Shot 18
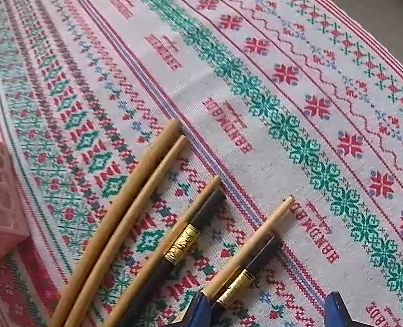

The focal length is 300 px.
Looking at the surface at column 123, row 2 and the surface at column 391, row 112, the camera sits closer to the surface at column 391, row 112.
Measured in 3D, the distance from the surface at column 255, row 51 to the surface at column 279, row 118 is 5 cm.
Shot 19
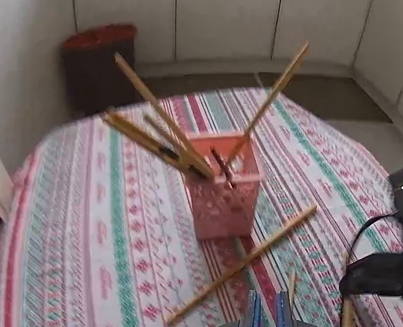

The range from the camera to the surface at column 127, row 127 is 19 cm.
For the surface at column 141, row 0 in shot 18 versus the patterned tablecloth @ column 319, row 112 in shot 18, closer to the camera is the patterned tablecloth @ column 319, row 112 in shot 18.
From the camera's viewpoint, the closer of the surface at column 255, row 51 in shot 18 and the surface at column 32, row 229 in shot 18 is the surface at column 32, row 229 in shot 18.
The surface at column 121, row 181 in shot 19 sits 42 cm from the camera.
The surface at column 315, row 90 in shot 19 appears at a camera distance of 119 cm.
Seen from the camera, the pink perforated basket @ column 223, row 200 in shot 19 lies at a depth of 29 cm.
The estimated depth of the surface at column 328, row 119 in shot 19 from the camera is 103 cm.
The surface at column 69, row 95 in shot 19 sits 102 cm from the camera.
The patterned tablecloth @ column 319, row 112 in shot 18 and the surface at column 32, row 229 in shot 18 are 18 cm apart.
